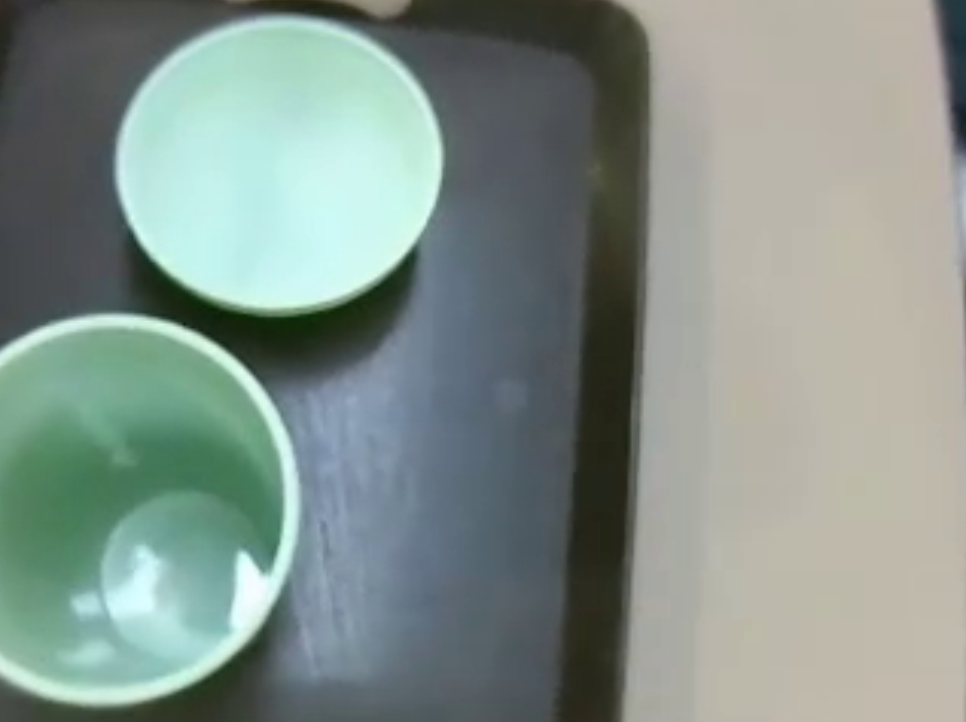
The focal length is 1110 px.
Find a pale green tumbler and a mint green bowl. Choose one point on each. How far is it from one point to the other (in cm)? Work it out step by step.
Pale green tumbler: pixel (102, 510), depth: about 37.2 cm
Mint green bowl: pixel (278, 166), depth: about 41.3 cm
Difference across the image: about 14.1 cm
Depth difference = 41.3 - 37.2 = 4.1 cm
Distance = sqrt(difference across the image^2 + depth difference^2) = sqrt(14.1^2 + 4.1^2) = 14.7 cm
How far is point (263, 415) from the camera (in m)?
0.250
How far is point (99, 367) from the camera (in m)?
0.270
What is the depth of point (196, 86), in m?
0.391
